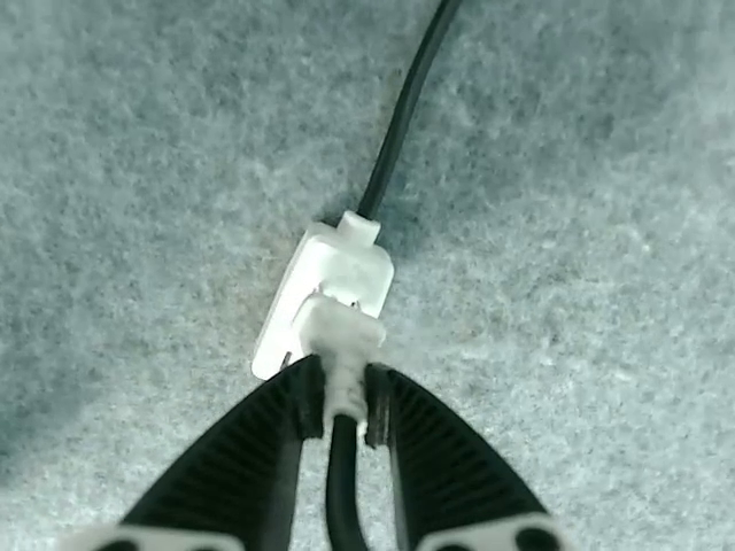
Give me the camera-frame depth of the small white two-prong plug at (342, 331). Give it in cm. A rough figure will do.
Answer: 14 cm
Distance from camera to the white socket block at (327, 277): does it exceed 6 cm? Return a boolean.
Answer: True
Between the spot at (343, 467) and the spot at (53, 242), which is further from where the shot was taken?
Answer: The spot at (53, 242)
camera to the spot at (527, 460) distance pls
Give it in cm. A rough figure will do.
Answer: 20 cm
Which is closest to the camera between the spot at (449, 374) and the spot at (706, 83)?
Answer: The spot at (706, 83)
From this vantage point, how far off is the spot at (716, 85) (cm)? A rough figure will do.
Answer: 15 cm
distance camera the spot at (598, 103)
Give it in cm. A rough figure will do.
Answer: 15 cm
